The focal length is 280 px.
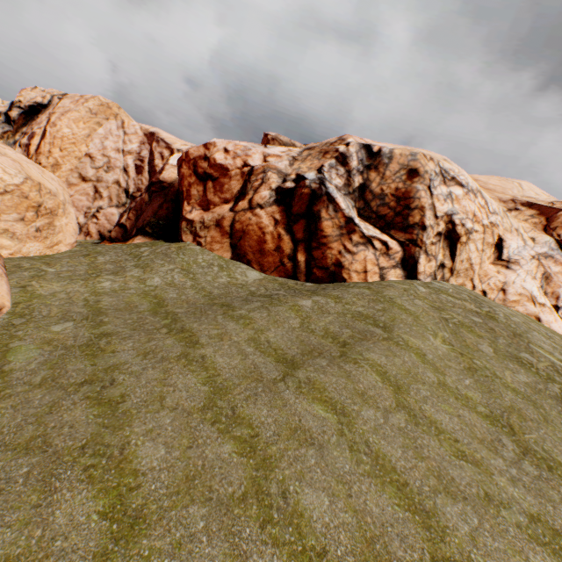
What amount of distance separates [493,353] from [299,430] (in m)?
13.2

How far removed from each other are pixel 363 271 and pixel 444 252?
25.9 ft

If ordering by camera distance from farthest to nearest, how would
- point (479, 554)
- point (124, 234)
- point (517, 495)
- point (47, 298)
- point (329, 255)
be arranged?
point (124, 234), point (329, 255), point (47, 298), point (517, 495), point (479, 554)

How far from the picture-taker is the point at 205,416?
8.56 metres

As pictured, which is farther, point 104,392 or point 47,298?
point 47,298

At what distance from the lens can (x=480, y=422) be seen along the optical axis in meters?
10.6

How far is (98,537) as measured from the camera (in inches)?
211

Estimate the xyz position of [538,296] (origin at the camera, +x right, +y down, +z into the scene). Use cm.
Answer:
(2605, 155, 2841)

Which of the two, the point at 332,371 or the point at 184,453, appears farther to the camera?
the point at 332,371

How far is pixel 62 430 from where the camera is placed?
7.50 metres

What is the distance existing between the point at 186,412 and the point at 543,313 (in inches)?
1351

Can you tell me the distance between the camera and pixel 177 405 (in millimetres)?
8836

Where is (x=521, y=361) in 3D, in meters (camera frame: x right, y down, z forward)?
(12.99, 4.35, 15.20)

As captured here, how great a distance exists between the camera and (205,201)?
2859cm

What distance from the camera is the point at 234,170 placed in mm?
27312

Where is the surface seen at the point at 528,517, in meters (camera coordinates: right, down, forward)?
(6.65, 6.37, 7.56)

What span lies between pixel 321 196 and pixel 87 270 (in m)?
18.6

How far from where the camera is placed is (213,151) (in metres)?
28.2

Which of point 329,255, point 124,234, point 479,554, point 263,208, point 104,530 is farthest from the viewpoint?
point 124,234

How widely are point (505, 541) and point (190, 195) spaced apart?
31295 millimetres

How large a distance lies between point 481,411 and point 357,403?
18.1ft

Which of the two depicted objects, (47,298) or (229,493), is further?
(47,298)

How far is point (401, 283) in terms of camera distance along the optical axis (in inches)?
853
